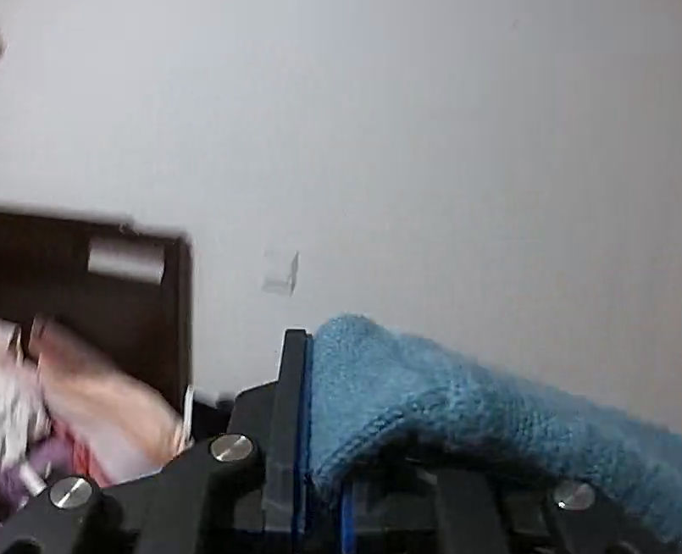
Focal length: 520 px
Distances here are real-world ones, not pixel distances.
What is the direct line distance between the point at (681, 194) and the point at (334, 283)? 34.0 inches.
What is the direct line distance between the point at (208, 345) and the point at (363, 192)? 22.4 inches.
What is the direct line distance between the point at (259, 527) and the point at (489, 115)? 46.9 inches.
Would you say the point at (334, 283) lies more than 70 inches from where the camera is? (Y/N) N.
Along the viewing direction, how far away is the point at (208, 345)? 53.5 inches.
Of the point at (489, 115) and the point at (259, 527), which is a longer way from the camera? The point at (489, 115).
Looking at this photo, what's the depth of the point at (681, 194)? 40.6 inches.
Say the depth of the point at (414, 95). 46.0 inches.
